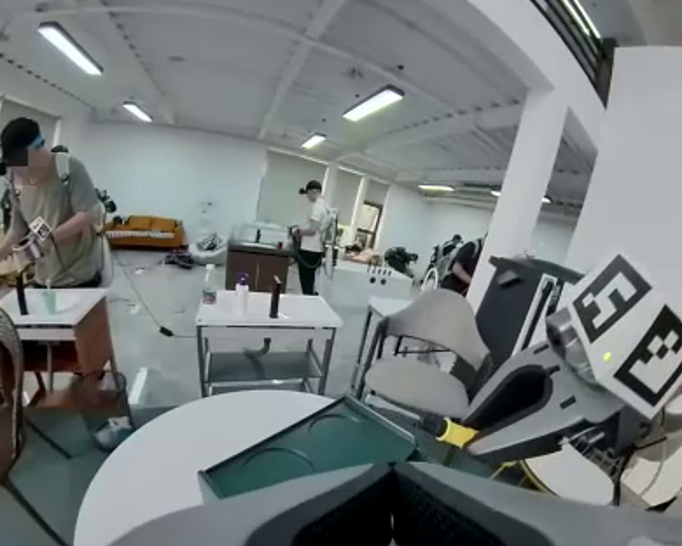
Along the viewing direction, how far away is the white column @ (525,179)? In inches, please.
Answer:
Depth: 63.8 inches.
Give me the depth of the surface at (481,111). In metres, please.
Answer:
About 2.729 metres.
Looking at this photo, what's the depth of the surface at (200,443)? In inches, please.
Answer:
Its depth is about 12.9 inches.
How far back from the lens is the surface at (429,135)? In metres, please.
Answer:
Approximately 3.622 metres.
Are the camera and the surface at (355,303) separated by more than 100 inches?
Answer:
yes
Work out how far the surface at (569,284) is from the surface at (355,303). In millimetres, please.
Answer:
~3531 millimetres
